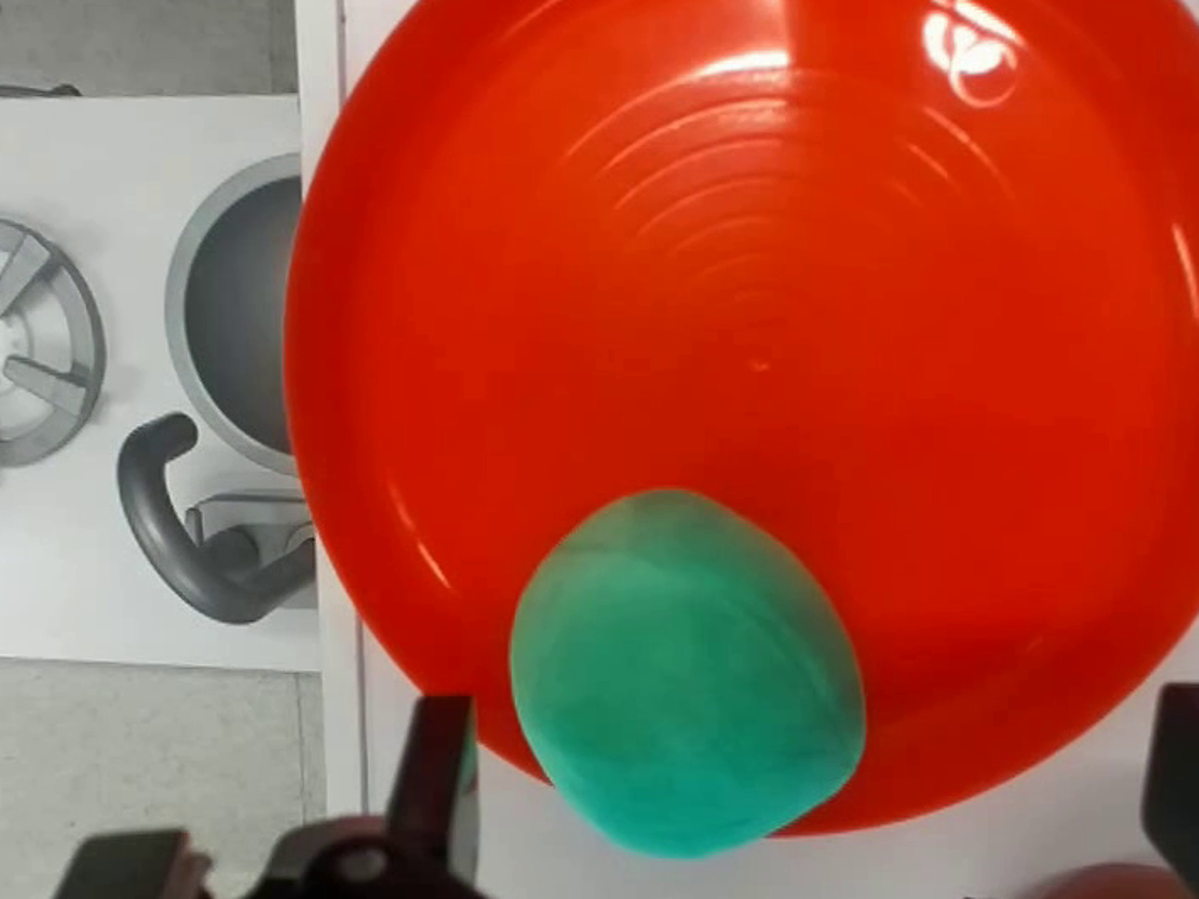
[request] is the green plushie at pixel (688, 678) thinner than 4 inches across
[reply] Yes
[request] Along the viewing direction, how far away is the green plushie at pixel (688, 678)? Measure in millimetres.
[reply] I'd estimate 196 millimetres.
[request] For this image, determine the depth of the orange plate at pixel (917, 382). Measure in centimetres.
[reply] It's roughly 24.0 centimetres from the lens.
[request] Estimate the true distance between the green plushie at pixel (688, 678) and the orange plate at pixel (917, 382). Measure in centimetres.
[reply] Roughly 8.5 centimetres in a straight line.
